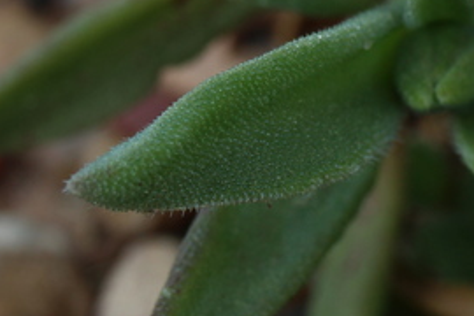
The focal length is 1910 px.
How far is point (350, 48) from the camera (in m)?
0.15
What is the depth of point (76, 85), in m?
0.18
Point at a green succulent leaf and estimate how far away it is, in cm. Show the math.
Location: (264, 127)
Edges: (88, 201), (390, 71)
Span in the image = √((390 - 88)² + (201 - 71)²) = 329 px
Real span ≈ 2.5 cm
Distance = focal length × real span / span in the image = 1910 × 2.5 / 329 = 14.5 cm
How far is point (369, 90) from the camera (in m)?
0.15
